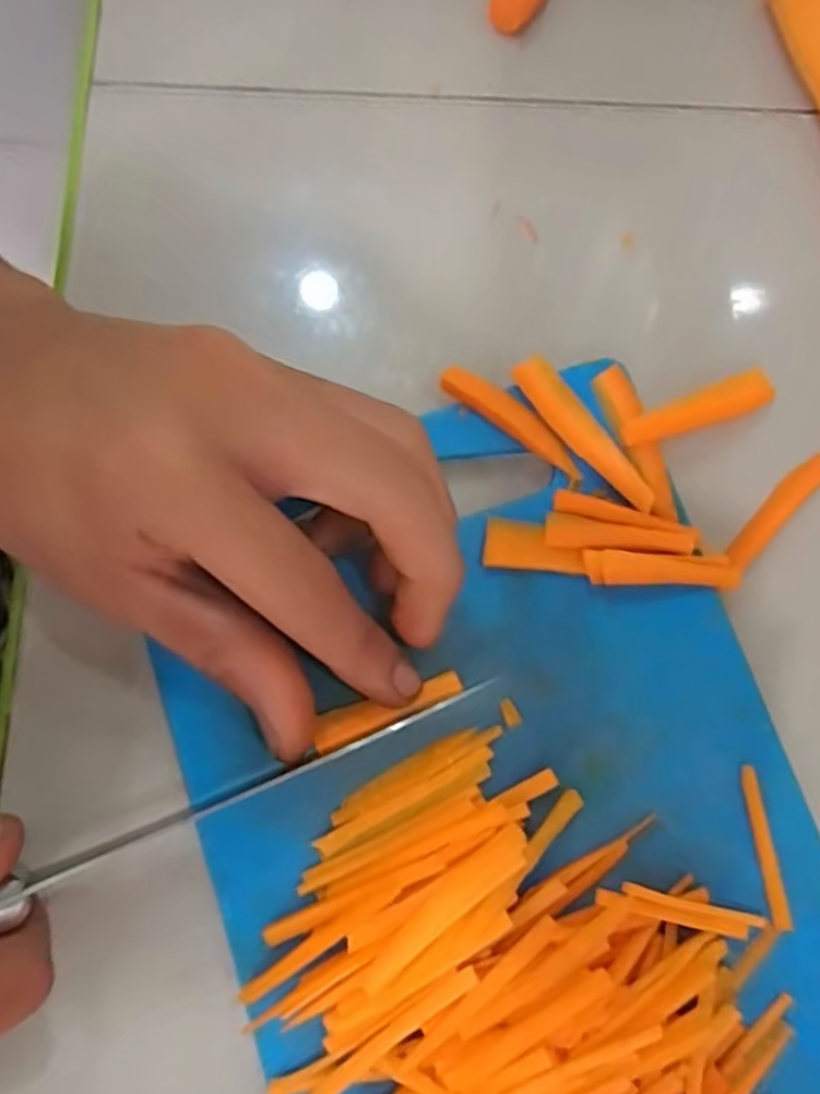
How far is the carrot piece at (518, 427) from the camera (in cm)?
22.0
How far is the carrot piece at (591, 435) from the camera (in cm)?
21.9
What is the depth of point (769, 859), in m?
0.200
